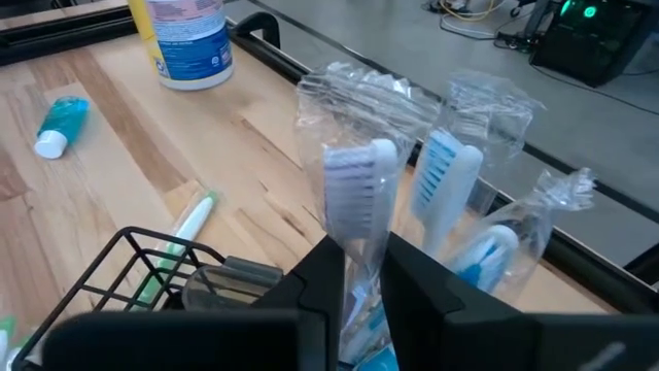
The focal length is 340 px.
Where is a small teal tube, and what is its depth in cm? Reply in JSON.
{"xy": [57, 123], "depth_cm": 36.8}
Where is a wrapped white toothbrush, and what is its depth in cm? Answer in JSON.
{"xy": [354, 180], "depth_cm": 8.5}
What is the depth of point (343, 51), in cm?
236.3
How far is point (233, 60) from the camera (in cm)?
51.3
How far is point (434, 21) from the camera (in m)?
2.857
